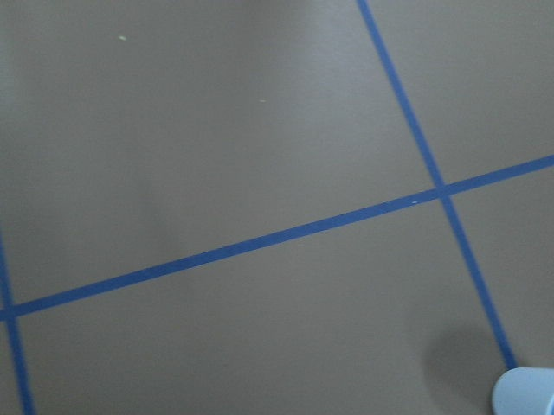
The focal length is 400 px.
Input: What depth does the camera see pixel (273, 247) at? Report lengths in millimetres.
Output: 359 millimetres
Input: What's the distance from my viewpoint to pixel (305, 122)? Report lengths in millimetres.
Output: 382 millimetres
Input: What distance is pixel (183, 293) from the camera at? Report lengths in millimetres.
Output: 350 millimetres
Input: How far does the camera sit from pixel (208, 265)? Report lengths in millimetres.
Output: 355 millimetres
Input: Need depth of pixel (176, 152) from the camera. Report lengths in millimetres.
Output: 374 millimetres
Input: Tell me how far into the scene pixel (163, 200) sits, measured from the camera. Report lengths in millimetres.
Output: 366 millimetres
